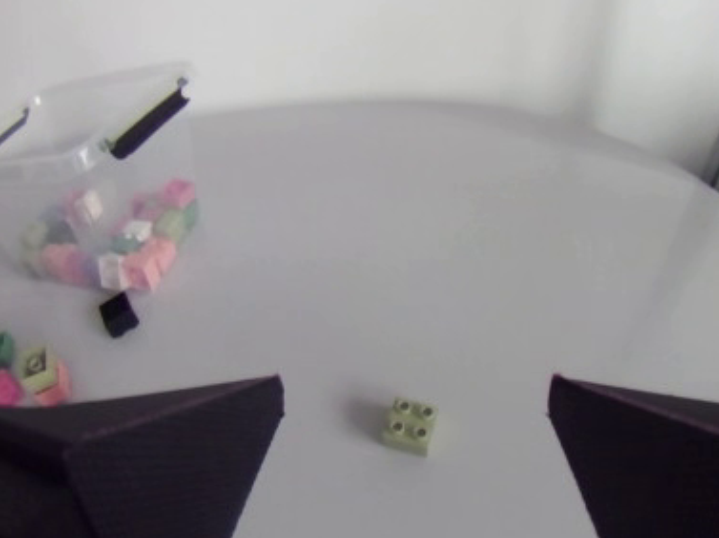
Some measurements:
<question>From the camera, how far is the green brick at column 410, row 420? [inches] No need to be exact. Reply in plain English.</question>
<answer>The depth at the green brick at column 410, row 420 is 11 in.</answer>
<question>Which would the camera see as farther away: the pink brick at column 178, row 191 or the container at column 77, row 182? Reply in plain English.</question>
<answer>Between the container at column 77, row 182 and the pink brick at column 178, row 191, the one that lies farther from the camera is the pink brick.</answer>
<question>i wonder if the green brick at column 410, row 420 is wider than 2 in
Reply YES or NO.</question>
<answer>NO.</answer>
